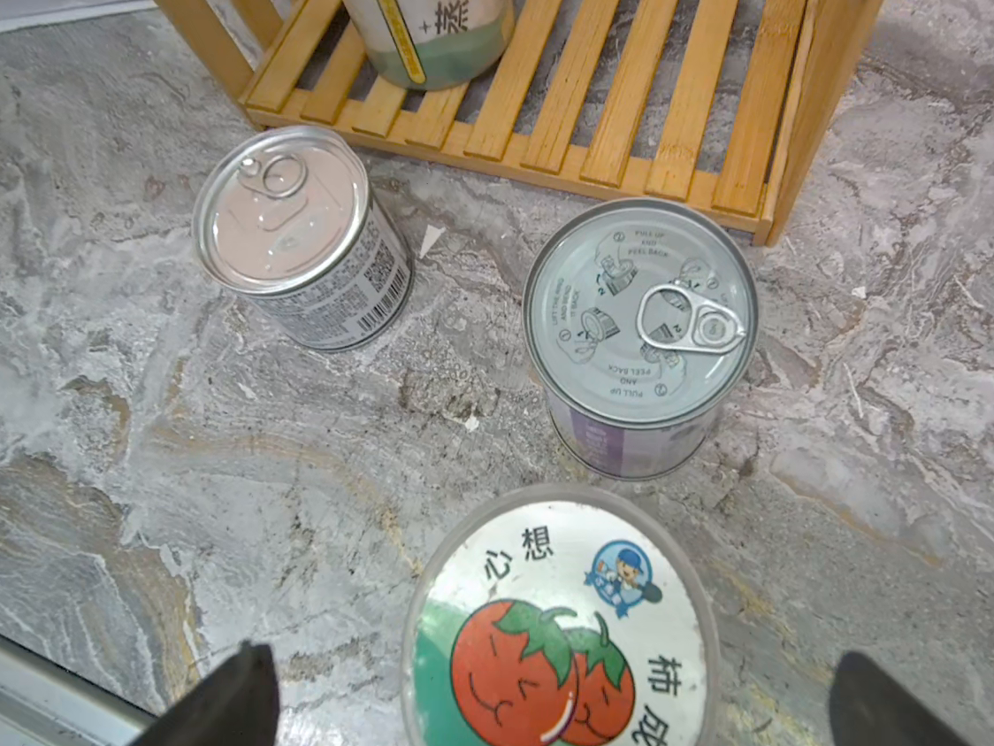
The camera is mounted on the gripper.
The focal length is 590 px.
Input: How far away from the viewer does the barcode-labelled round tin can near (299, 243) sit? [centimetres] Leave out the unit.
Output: 24.3
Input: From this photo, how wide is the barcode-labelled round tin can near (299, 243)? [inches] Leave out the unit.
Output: 2.7
